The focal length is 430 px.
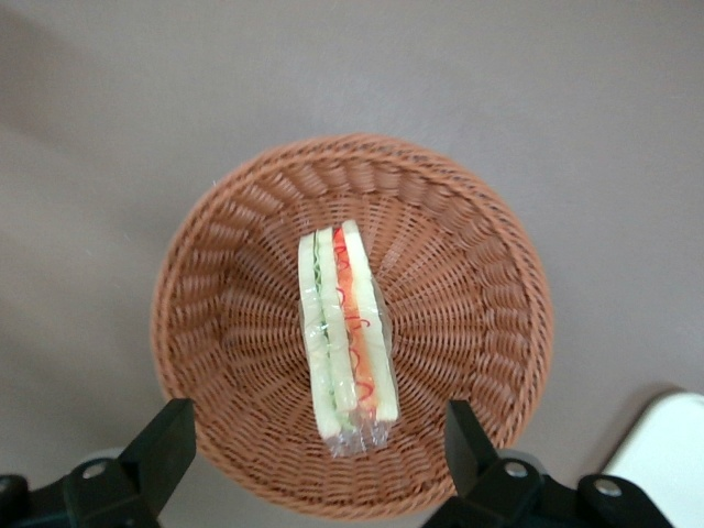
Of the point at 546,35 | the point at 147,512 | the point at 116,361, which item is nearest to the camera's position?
the point at 147,512

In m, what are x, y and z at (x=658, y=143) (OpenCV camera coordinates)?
(0.242, -0.101, 0.339)

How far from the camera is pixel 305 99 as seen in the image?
0.338 meters

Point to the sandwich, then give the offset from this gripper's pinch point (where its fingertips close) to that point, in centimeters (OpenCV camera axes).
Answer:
(345, 342), offset (0.7, -0.9, 9.0)

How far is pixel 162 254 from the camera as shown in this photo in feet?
1.177

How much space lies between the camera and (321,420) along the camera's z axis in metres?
0.242

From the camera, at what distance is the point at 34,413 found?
1.256 feet

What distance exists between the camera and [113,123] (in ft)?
1.128

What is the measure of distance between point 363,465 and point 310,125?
0.935ft

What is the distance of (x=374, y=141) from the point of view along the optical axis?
0.288 m

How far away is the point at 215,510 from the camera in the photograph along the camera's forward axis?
39.4 cm

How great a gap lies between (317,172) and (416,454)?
0.792 feet

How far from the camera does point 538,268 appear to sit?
29.7cm

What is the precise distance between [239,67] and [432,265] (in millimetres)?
220

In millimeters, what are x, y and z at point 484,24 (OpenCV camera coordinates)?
(100, -190, 328)

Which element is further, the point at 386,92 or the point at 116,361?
the point at 116,361

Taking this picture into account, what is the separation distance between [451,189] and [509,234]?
1.99 inches

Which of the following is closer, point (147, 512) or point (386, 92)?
point (147, 512)
